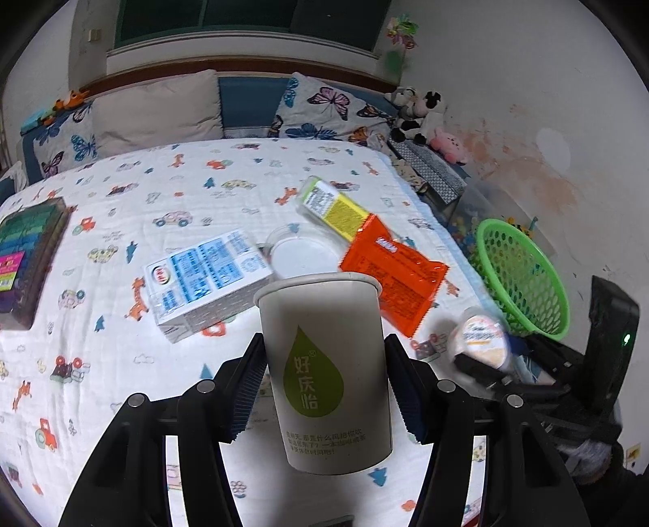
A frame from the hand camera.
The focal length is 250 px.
The vector from the white paper cup seen at (325,365) to the yellow-green packet seen at (337,207) has a length of 9 in.
From the camera, the yellow-green packet seen at (337,207) is more distant than the patterned bed sheet seen at (122,365) by 5 in.
Along the camera's viewing axis, the orange wrapper seen at (394,272) is 10 in out.
The z-distance from the camera to the white paper cup seen at (325,365) is 3 in.
When the blue-and-white milk carton seen at (207,276) and the point at (186,116) are compared by camera distance, the farther is the point at (186,116).
